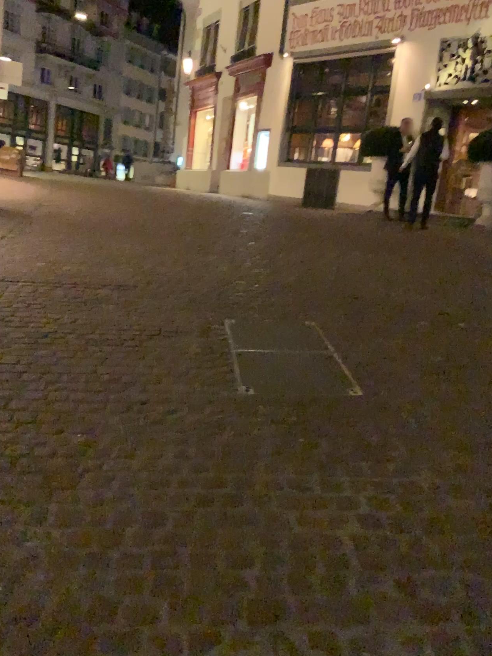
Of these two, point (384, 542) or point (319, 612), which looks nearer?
point (319, 612)

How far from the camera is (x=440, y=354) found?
151 inches

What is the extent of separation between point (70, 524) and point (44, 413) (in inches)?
33.5

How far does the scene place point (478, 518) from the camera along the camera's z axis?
7.28ft

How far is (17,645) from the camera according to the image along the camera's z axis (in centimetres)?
161

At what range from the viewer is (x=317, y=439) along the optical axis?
272cm

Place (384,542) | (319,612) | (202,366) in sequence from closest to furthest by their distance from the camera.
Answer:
(319,612) < (384,542) < (202,366)

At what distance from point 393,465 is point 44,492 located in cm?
134

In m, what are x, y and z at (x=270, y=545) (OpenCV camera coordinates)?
(0.08, 0.70, 2.03)

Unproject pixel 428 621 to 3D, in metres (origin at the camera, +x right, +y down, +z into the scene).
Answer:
(0.50, 0.81, 1.75)

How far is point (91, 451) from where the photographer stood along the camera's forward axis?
2.52 meters

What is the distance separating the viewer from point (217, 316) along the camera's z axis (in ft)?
14.2

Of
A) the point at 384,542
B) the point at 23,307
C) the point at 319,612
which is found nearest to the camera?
the point at 319,612

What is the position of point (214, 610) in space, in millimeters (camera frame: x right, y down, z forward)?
(-87, 773, 1747)

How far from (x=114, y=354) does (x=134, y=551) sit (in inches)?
66.8

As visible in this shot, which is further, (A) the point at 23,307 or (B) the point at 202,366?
(A) the point at 23,307

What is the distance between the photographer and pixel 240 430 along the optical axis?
2.76 m

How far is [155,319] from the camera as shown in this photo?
4.17 metres

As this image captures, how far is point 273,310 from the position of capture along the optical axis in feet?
14.9

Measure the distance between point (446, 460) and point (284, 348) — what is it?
4.54 ft

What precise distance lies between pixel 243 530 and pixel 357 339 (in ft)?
7.04

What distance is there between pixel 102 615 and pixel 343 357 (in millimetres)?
2288
